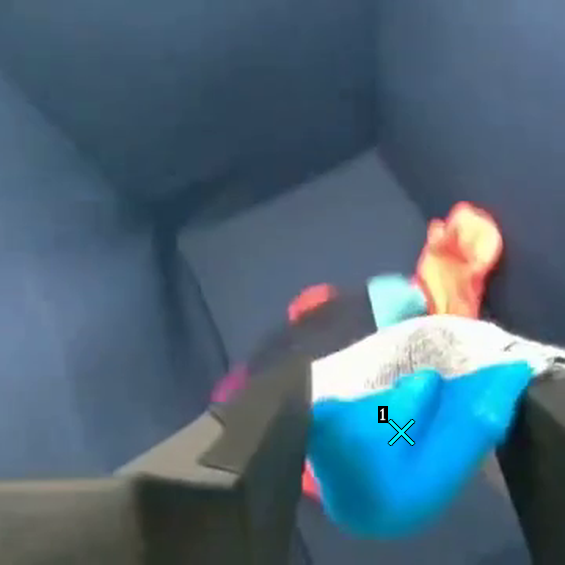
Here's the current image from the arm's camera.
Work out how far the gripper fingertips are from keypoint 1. ~0.9in
